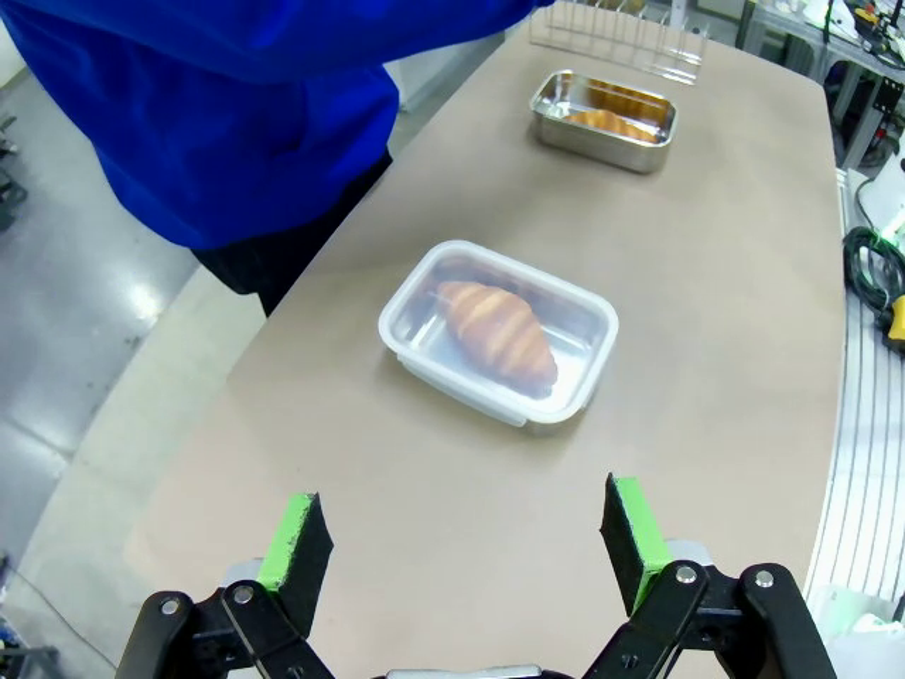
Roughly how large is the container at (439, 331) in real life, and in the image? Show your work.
True size ≈ 19.6 cm
Edges: (397, 291), (596, 379)
Size in the image = √((596 - 397)² + (379 - 291)²) = 218 px
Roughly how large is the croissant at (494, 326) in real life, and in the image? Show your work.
True size ≈ 12.1 cm
Edges: (470, 283), (533, 392)
Size in the image = √((533 - 470)² + (392 - 283)²) = 126 px
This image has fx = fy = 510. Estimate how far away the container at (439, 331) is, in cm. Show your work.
Depth = focal length × true size / size in the image = 510 × 19.6 / 218 = 45.9 cm
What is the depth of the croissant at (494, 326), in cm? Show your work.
Depth = focal length × true size / size in the image = 510 × 12.1 / 126 = 49.0 cm
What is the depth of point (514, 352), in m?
0.454
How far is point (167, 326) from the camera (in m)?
1.684
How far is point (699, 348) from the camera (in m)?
0.477
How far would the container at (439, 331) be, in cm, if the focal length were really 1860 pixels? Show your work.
Depth = focal length × true size / size in the image = 1860 × 19.6 / 218 = 167.2 cm
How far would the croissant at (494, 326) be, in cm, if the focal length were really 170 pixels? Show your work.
Depth = focal length × true size / size in the image = 170 × 12.1 / 126 = 16.3 cm
